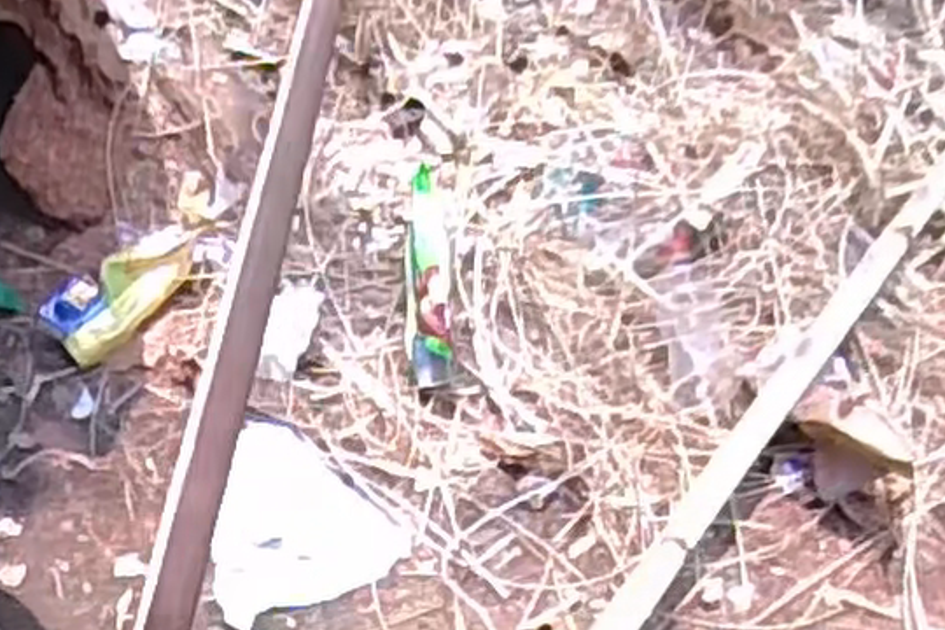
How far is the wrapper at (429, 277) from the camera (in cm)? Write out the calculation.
Opposite edges: (424, 163), (434, 389)
True size ≈ 24.6 cm
Size in the image = sqrt((434 - 424)^2 + (389 - 163)^2) = 226 px
Focal length ≈ 1260 px
Distance from the camera = focal length * true size / size in the image = 1260 * 24.6 / 226 = 137.2 cm
